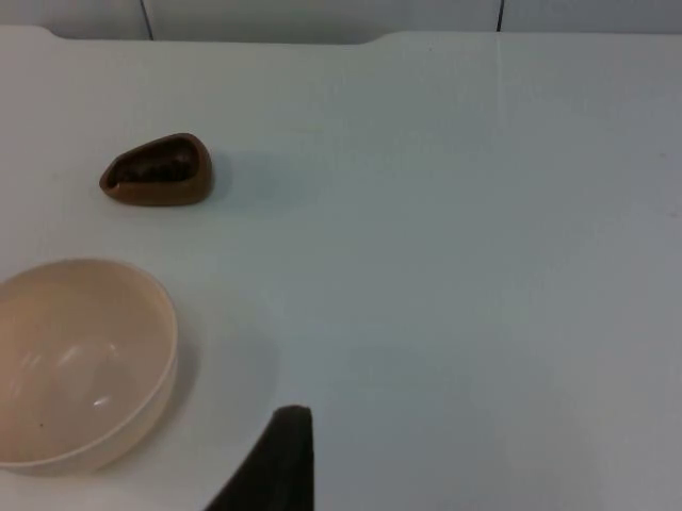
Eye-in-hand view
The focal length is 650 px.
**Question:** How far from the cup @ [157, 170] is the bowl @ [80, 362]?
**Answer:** 18.7 cm.

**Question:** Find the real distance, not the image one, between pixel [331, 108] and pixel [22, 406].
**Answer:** 38.8 cm.

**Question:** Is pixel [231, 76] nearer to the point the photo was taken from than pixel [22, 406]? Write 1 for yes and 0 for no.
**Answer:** 0

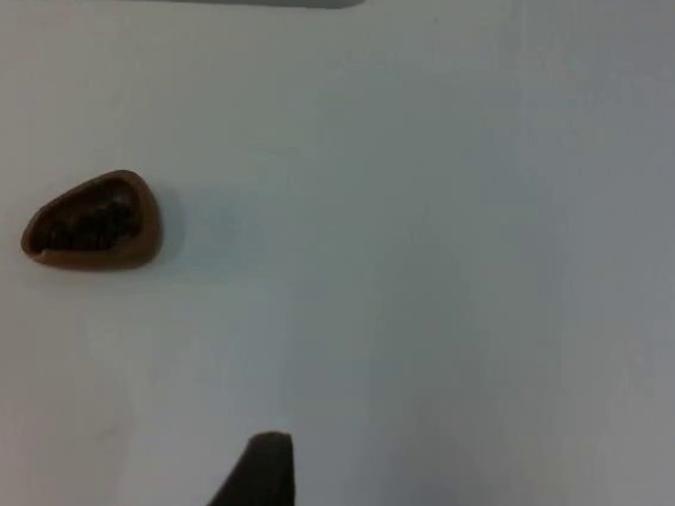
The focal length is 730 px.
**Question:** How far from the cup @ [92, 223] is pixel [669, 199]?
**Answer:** 41.7 cm.

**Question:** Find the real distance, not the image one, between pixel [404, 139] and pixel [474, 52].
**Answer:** 10.6 cm.

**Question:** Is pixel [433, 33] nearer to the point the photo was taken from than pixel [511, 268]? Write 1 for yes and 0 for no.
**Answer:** 0

